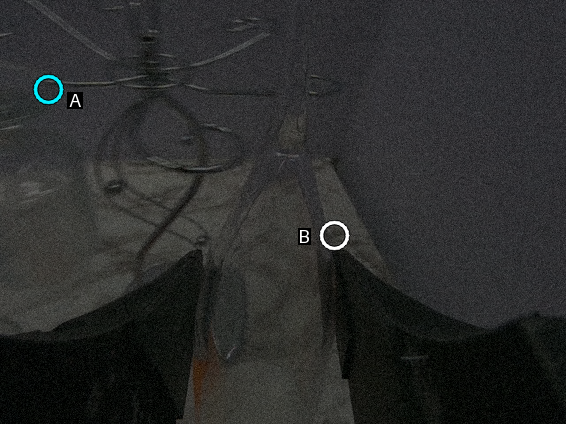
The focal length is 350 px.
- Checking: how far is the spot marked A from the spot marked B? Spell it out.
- Fifty-two centimetres.
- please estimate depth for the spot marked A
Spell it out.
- Fifty-five centimetres.
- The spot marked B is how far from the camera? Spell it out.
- Sixty centimetres.
